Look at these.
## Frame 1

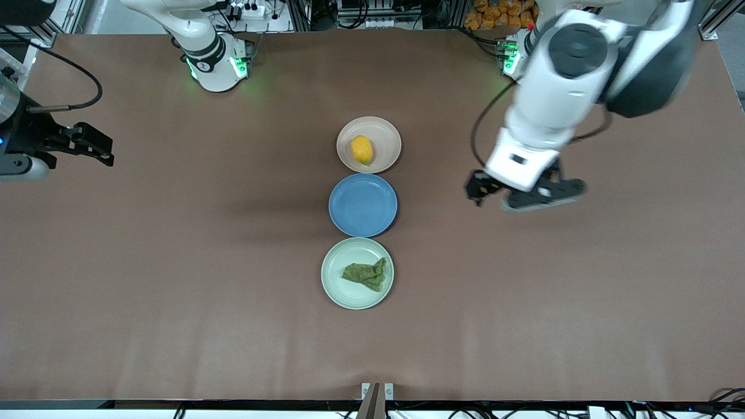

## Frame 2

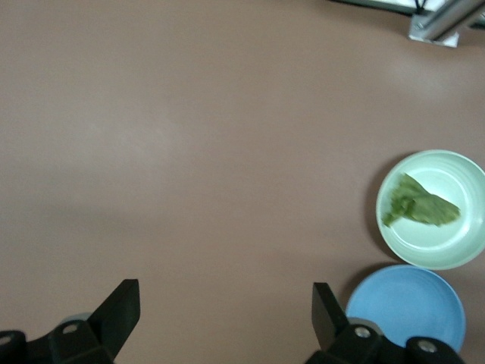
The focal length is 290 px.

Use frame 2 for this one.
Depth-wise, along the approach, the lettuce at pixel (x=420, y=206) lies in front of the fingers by 12.3 inches.
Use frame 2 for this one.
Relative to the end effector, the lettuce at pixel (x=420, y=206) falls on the right.
